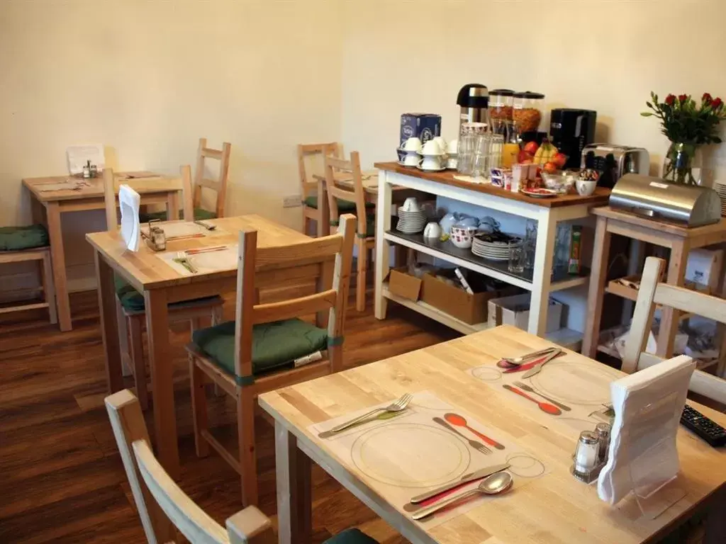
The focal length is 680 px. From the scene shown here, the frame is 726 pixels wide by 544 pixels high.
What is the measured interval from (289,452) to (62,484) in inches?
51.5

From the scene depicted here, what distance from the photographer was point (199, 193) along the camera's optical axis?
433cm

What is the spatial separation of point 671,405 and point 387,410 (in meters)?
0.50

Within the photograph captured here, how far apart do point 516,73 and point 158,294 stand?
2.23m

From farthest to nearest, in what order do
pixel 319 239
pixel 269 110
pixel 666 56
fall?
pixel 269 110
pixel 666 56
pixel 319 239

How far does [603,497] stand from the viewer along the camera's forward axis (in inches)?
41.3

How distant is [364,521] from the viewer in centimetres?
210

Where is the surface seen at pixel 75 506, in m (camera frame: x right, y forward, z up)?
(-0.91, 2.14, -0.74)

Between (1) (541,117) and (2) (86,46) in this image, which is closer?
(1) (541,117)

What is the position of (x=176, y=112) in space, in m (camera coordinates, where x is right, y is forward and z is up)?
(-1.19, 4.32, 1.02)

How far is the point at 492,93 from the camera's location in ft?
10.5

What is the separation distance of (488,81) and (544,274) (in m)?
1.34

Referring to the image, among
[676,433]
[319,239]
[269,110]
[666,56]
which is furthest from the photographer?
[269,110]

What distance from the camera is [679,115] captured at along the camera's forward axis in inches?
102

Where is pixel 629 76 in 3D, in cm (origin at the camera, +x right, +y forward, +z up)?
(116, 294, 85)

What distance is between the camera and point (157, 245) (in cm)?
237

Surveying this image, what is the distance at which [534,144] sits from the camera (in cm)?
307

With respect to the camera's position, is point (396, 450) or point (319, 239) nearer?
point (396, 450)

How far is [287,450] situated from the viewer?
1330mm

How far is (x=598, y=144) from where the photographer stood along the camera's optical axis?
2900mm

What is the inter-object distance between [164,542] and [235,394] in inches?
39.6

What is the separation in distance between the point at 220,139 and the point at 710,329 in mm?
3159
